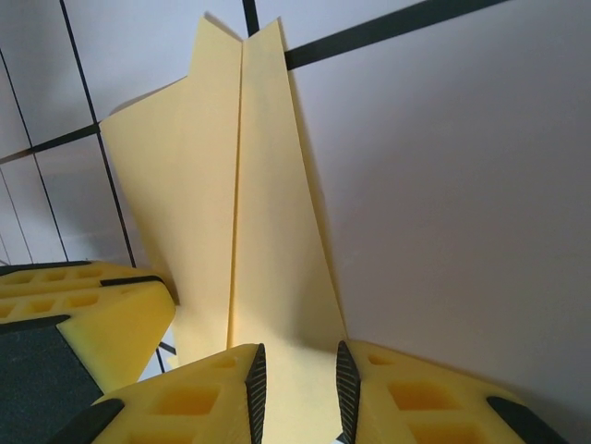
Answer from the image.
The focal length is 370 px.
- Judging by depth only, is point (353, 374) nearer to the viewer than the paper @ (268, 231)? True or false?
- True.
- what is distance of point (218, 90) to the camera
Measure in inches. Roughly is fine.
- 4 inches.
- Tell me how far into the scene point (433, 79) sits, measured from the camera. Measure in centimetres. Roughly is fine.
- 6 centimetres.
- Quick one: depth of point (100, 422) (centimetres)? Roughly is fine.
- 6 centimetres.
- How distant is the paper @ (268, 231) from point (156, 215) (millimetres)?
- 60 millimetres.
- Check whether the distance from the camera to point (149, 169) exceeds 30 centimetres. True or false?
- False.
